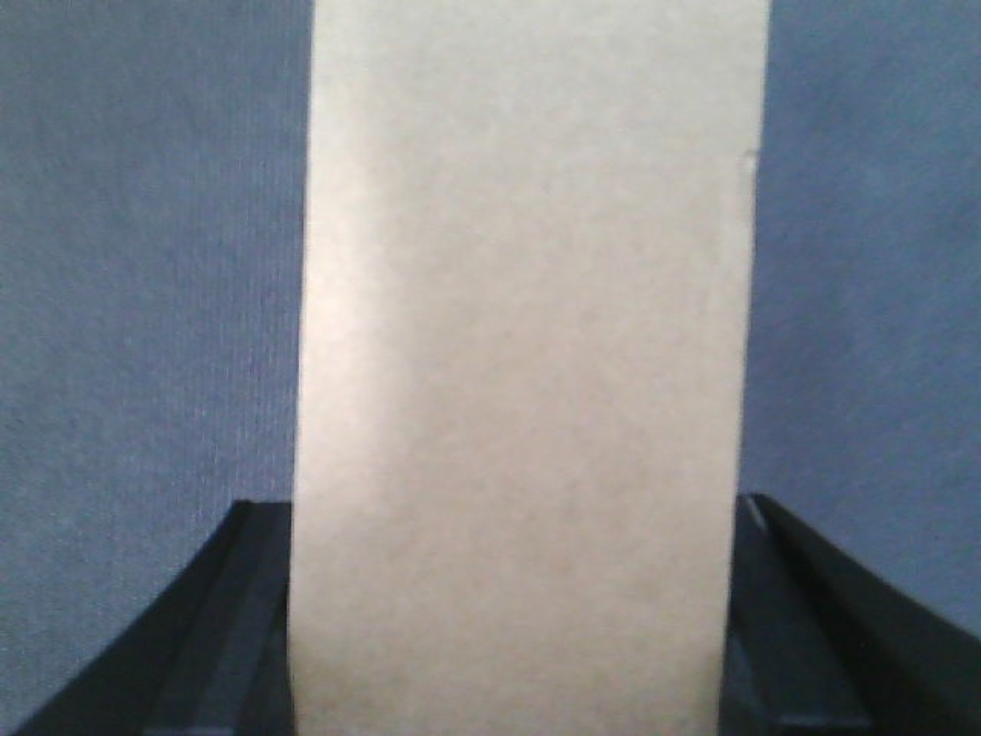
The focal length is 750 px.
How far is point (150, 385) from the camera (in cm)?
26.2
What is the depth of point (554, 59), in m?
0.08
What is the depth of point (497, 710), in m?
0.08
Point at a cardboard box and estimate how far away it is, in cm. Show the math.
Position in the image: (521, 353)
Endpoints: (301, 358), (742, 376)
Size in the image = sqrt((742 - 301)^2 + (376 - 358)^2) = 441 px
Actual size ≈ 4.5 cm
Depth = focal length * actual size / size in the image = 750 * 4.5 / 441 = 7.7 cm
